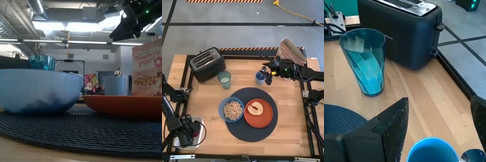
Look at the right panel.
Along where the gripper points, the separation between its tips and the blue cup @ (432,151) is 4 in.
